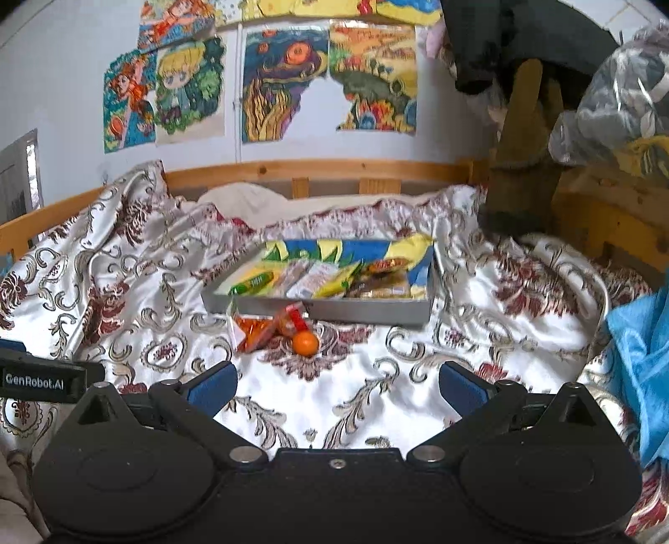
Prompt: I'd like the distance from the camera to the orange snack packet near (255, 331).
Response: about 40 centimetres

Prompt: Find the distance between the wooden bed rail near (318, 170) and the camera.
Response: about 84 centimetres

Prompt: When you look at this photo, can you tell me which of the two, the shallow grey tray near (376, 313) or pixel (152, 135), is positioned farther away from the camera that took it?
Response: pixel (152, 135)

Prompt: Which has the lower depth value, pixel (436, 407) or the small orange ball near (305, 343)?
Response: pixel (436, 407)

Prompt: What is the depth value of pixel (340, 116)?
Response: about 83 centimetres

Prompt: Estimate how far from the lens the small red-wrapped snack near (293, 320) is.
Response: about 41 centimetres

